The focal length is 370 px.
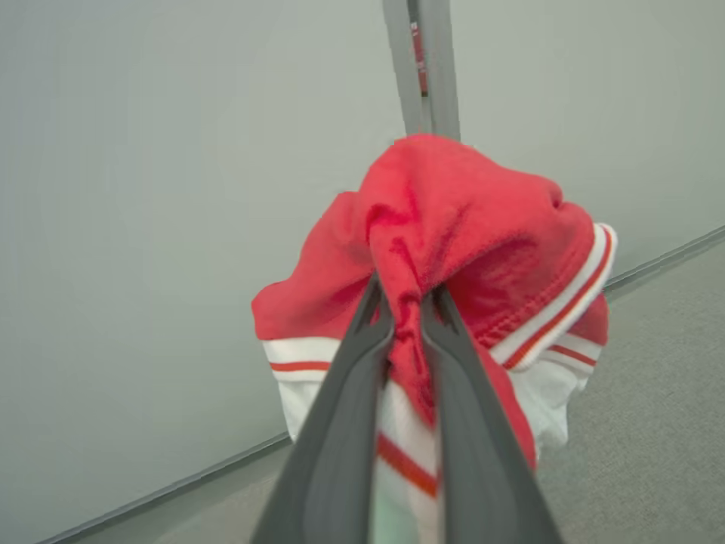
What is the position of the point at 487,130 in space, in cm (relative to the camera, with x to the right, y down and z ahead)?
(18.6, -21.2, 52.8)

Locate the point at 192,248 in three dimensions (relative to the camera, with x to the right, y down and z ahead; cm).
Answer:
(-22.1, -3.1, 49.8)

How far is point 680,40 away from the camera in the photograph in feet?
1.74

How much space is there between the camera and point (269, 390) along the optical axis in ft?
2.27

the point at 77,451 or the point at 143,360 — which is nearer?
the point at 143,360

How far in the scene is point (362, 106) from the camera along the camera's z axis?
1.502 feet

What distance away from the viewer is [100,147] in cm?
40.5

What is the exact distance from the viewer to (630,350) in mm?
399

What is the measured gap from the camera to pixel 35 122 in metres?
0.38

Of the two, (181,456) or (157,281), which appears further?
(181,456)

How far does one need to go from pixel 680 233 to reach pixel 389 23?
2.870ft

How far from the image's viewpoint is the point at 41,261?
45.1cm

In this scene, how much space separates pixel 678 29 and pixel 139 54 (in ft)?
2.51

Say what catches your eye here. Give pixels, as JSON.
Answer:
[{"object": "garment", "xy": [455, 220]}]

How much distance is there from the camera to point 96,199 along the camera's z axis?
0.43 metres

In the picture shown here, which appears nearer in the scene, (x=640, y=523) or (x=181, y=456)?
(x=640, y=523)

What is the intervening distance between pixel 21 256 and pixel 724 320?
0.83 meters

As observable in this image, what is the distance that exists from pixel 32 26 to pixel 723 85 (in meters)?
1.03
